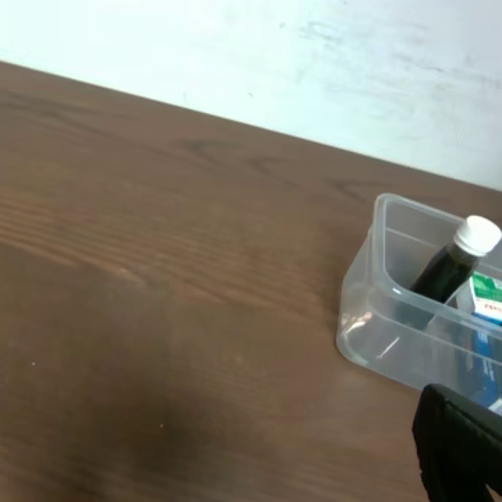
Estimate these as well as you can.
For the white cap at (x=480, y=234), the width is 3.0 cm.
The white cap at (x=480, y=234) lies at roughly 35.9 cm from the camera.
